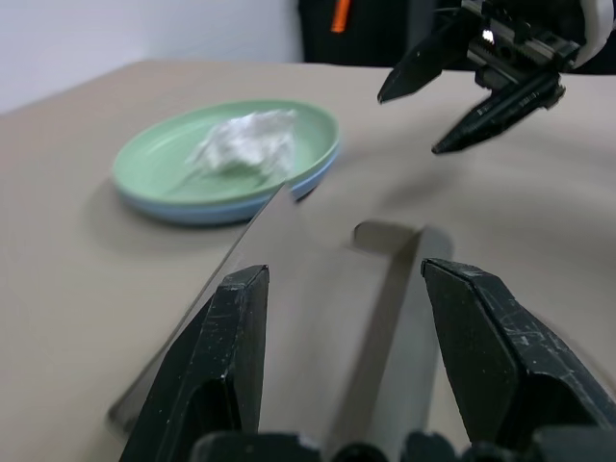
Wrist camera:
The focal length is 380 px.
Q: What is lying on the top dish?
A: A crumpled white tissue or wrapper
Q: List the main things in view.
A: Table, green plate, blue plate, crumpled white material, grey object with a raised edge, robot grippers
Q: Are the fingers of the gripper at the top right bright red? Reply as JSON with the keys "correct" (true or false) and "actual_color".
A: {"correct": false, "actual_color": "black"}
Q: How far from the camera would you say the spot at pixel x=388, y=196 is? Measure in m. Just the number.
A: 0.301
